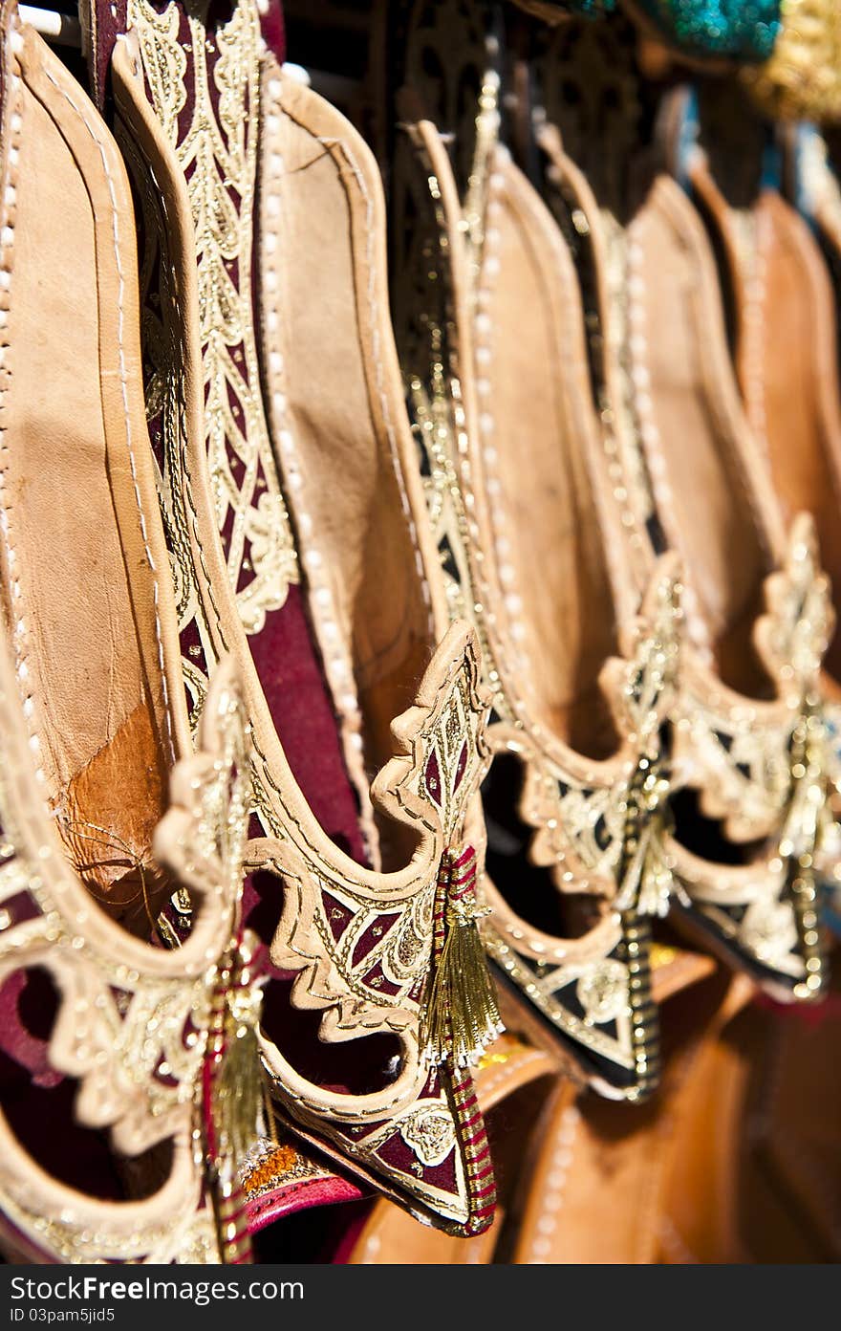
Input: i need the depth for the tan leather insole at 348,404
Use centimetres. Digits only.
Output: 39.0
